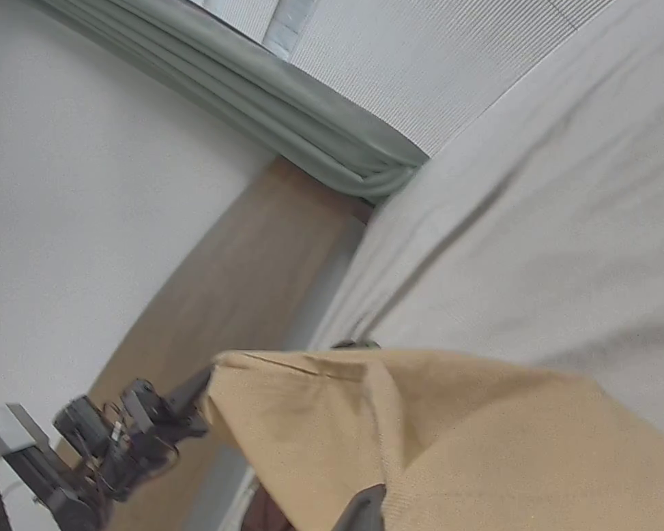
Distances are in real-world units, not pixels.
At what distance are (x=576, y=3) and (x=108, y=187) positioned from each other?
64.15 inches

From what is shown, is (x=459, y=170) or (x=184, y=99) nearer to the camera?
(x=459, y=170)

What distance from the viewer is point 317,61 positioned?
1280 mm

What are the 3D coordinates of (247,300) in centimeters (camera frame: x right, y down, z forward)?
(-27.7, 10.9, 114.8)

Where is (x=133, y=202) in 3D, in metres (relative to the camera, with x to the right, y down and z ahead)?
(-0.705, -0.229, 1.190)

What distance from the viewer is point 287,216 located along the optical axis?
1.35 meters

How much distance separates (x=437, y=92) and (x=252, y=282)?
929 millimetres

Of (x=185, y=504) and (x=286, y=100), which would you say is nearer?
(x=185, y=504)

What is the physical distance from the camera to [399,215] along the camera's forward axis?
3.623 ft

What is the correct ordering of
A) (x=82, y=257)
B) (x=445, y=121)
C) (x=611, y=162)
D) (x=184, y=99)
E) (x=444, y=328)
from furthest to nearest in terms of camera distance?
(x=184, y=99)
(x=445, y=121)
(x=82, y=257)
(x=444, y=328)
(x=611, y=162)

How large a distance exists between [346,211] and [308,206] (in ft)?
0.53

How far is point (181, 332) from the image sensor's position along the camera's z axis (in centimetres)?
102.7

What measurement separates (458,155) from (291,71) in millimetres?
716

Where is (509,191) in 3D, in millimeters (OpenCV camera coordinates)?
(280, -125, 518)

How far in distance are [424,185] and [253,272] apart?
24.68 inches

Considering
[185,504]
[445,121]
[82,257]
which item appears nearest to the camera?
[185,504]

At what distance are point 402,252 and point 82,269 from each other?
38.64 inches

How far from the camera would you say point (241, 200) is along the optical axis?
1310 millimetres

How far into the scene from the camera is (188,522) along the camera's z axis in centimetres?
79.1

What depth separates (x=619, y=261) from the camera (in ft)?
0.80

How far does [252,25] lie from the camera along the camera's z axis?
1.27m

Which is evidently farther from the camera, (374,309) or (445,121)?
(445,121)

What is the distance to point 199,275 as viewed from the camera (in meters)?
1.13
